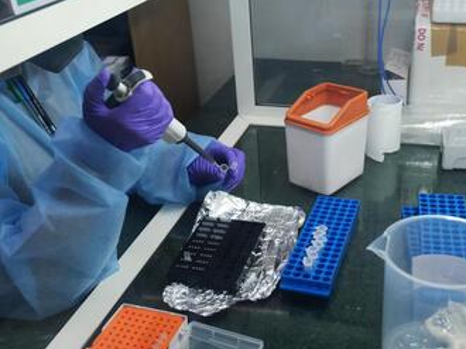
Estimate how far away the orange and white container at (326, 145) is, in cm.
108.2
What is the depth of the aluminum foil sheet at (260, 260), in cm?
90.8
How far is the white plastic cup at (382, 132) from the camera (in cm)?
119.8
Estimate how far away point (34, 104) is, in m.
1.032
